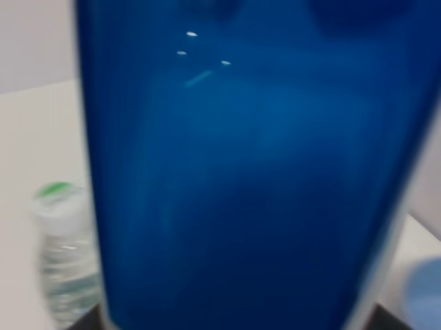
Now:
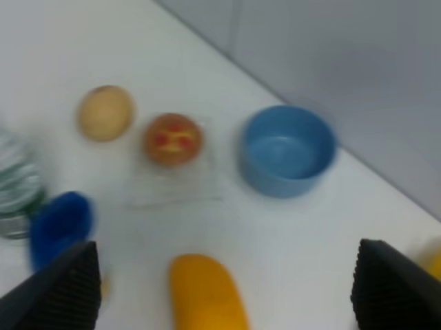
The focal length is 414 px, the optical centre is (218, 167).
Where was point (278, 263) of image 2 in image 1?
out of view
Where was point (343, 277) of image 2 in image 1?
out of view
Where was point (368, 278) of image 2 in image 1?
on the gripper
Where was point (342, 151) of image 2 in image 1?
out of view
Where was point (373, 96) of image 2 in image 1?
out of view
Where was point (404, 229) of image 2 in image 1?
out of view
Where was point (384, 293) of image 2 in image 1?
on the gripper
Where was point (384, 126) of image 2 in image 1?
out of view
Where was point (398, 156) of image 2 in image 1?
out of view
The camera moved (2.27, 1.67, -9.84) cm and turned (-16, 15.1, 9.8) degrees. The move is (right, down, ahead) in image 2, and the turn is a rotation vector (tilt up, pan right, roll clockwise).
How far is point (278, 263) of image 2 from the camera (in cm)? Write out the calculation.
Match in image 1: out of view, so can't triangulate
Depth ≈ 45.4 cm
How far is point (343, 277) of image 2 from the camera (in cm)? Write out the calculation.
Match in image 1: out of view, so can't triangulate
Depth ≈ 45.3 cm
